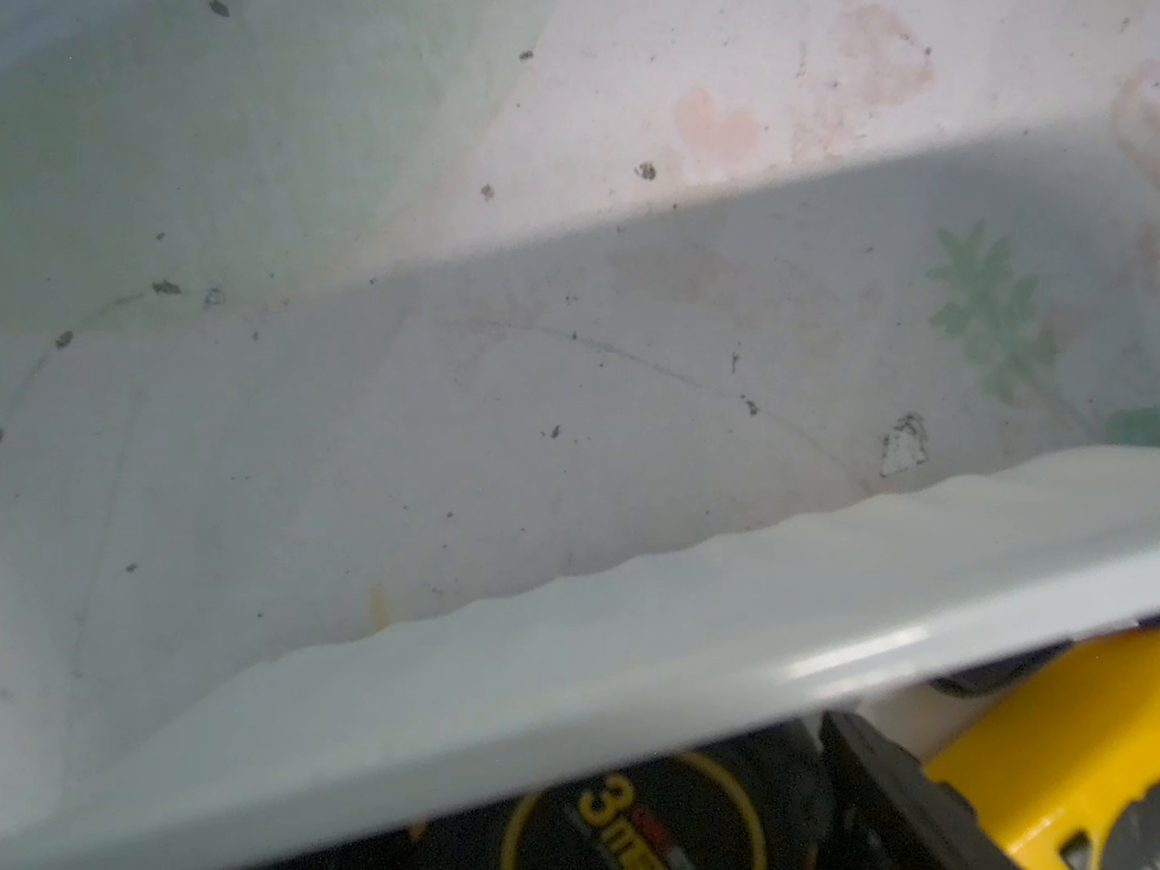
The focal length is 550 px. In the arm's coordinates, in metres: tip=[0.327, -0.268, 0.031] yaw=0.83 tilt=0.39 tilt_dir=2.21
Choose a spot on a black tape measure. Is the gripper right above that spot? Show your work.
Black tape measure: pixel (638, 818)
Going straight down, the gripper lands at: (598, 725)
Error right in the image ≈ 0.004 m
Error up in the image ≈ -0.001 m
Image right, in the arm's axes = (cos(yaw), sin(yaw)) = (cos(0.83), sin(0.83)) = (0.675, 0.738)
Image up, in the arm's axes = (-sin(yaw), cos(yaw)) = (-0.738, 0.675)
Move = error right × image right + error up × image up = 0.004 × (0.675, 0.738) + (-0.001) × (-0.738, 0.675) = (0.003, 0.002) m
New position = tip + move = (0.327, -0.268) + (0.003, 0.002) = (0.330, -0.266) m
Length of the move = √(0.003² + 0.002²) = 0.004 m
Lined up (within 0.02 m)? 0.004 < 0.02, so yes
